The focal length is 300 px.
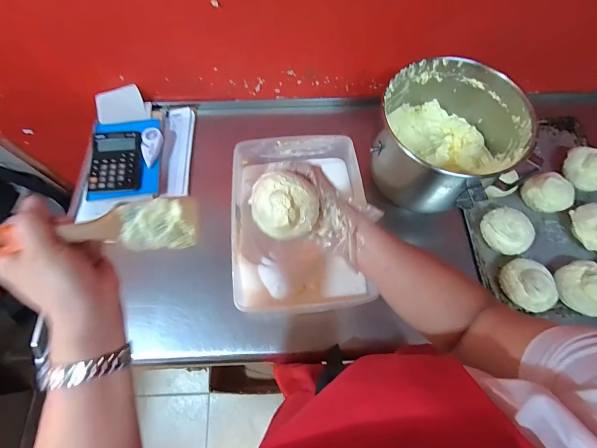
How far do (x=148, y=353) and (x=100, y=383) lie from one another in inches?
11.99

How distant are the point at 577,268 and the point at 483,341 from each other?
16.76 inches

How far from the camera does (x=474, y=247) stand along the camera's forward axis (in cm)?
62.2

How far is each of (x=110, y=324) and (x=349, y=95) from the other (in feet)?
2.33

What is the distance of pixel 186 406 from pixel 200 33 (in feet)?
4.25

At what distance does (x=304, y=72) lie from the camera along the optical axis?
2.292 ft

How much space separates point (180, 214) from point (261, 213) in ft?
0.32

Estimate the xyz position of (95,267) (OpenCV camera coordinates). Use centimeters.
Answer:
(-19.0, 4.0, 28.4)

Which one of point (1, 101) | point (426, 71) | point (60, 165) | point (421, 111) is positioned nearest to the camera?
point (426, 71)

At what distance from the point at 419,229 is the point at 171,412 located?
118.6cm

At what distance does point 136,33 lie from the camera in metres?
0.63

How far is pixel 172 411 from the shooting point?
122.5 centimetres

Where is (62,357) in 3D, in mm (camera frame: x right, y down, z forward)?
(-200, 113, 259)

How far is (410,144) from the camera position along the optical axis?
61.5 centimetres

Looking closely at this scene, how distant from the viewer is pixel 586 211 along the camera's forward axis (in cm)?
61.4

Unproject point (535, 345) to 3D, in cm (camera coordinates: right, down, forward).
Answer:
(19.0, 9.7, 24.8)

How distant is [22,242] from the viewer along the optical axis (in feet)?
0.82

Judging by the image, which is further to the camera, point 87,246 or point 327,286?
point 327,286

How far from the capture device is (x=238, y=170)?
0.61 meters

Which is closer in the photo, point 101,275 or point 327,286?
point 101,275

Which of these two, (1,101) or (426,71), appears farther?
(1,101)

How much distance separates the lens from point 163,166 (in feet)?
2.27

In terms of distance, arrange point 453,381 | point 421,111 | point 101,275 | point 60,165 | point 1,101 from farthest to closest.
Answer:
point 60,165 > point 1,101 > point 421,111 > point 101,275 > point 453,381
